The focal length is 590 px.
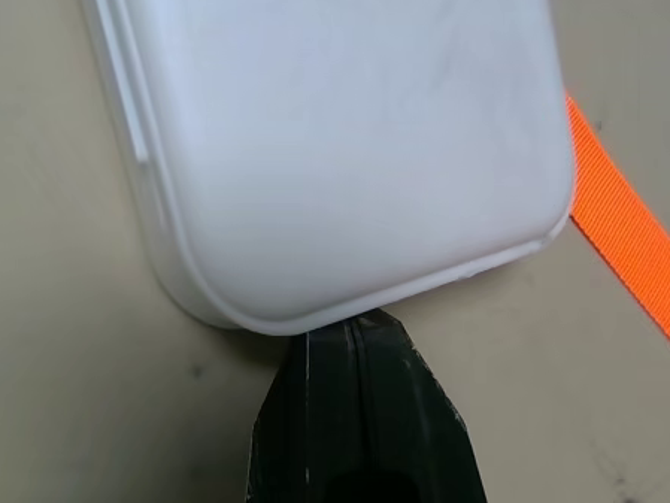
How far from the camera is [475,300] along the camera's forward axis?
0.14 meters

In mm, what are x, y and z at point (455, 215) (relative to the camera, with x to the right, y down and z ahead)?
(22, -7, 112)

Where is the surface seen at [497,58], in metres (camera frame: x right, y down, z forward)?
(0.032, -0.038, 0.121)

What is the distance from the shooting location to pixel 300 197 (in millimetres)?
99

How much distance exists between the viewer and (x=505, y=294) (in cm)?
14.7

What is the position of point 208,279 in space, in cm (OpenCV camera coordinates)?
(-2.0, 0.5, 9.4)

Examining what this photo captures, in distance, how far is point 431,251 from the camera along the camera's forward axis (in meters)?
0.11

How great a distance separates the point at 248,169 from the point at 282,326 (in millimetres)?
27

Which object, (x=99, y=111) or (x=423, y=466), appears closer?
(x=423, y=466)

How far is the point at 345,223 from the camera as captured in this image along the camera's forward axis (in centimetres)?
10.2

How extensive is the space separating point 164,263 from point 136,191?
1.5 centimetres

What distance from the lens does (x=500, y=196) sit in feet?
0.39

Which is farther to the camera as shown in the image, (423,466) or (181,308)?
(181,308)

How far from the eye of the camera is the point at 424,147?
0.359 ft

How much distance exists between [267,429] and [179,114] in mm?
53

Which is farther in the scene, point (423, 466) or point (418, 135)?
point (418, 135)

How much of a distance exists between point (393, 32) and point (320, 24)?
1.4 centimetres

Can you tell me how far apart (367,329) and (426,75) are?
4.8 cm

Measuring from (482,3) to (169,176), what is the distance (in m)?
0.07

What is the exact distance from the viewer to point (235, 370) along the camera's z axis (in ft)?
0.37

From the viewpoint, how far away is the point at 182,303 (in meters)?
0.11
